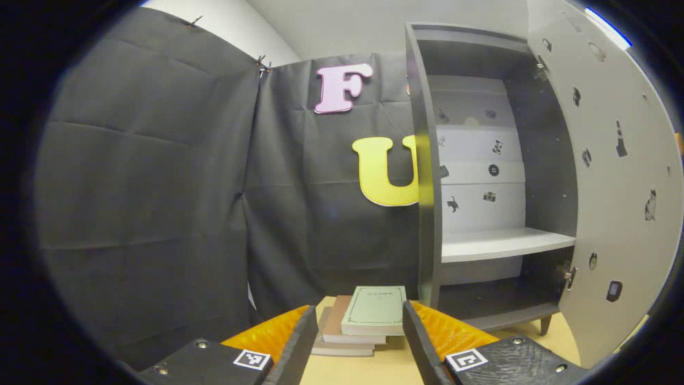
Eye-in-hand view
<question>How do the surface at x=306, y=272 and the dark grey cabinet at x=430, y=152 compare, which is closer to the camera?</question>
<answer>dark grey cabinet at x=430, y=152</answer>
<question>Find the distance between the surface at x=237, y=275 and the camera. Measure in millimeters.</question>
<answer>850</answer>
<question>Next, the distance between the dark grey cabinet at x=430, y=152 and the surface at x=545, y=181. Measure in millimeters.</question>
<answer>444</answer>
